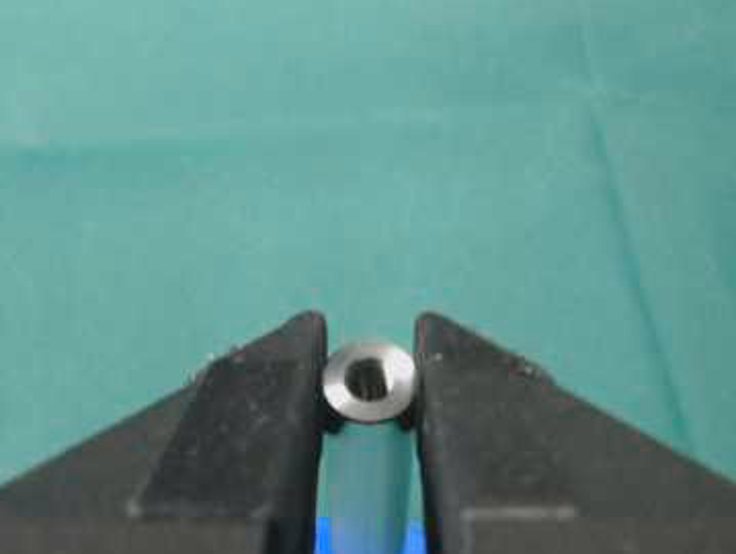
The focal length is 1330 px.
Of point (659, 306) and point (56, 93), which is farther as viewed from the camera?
point (56, 93)

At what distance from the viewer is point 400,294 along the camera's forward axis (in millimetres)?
319

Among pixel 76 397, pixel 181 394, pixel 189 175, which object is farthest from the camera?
pixel 189 175

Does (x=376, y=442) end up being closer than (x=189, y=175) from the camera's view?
Yes

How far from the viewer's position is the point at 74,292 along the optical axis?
31.8 cm

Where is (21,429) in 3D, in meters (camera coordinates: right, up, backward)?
(-0.077, -0.034, -0.296)

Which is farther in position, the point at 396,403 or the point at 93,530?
the point at 396,403

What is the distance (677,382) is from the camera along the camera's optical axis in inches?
12.00

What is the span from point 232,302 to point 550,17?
129mm

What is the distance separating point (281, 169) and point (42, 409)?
0.09 m

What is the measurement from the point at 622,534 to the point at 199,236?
0.24 metres

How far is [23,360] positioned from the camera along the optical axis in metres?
0.31

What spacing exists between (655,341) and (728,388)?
0.02 m

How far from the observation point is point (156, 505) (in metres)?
0.10

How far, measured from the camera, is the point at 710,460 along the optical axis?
0.960 feet

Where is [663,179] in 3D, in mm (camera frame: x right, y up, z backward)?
(75, 25, -341)

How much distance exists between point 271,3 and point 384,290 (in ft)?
0.34

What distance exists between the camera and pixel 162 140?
13.69 inches

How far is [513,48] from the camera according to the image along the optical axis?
36.9 centimetres

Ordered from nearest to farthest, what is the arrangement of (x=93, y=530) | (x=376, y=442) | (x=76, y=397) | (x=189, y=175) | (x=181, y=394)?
1. (x=93, y=530)
2. (x=181, y=394)
3. (x=376, y=442)
4. (x=76, y=397)
5. (x=189, y=175)

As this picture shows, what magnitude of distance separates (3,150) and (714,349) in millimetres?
185

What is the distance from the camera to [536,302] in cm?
31.8

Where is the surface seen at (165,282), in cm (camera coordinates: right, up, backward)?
(-4.9, -0.1, -32.0)
